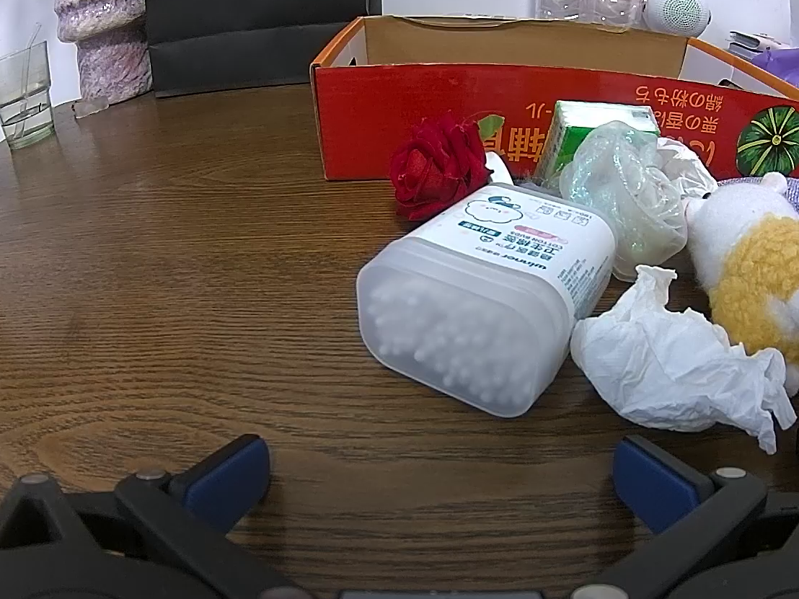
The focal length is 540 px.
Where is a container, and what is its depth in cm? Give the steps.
Position in the image: (473, 305)
Opposite edges: (391, 243), (572, 327)
Size in pixels = √((572 − 391)² + (327 − 243)²) = 200 px
True size ≈ 6.1 cm
Depth = focal length × true size / size in pixels = 540 × 6.1 / 200 = 16.5 cm
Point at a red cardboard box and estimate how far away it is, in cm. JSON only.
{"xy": [389, 73], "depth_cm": 26.5}
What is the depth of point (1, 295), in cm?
22.3
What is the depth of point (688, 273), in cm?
23.4
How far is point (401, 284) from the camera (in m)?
0.163
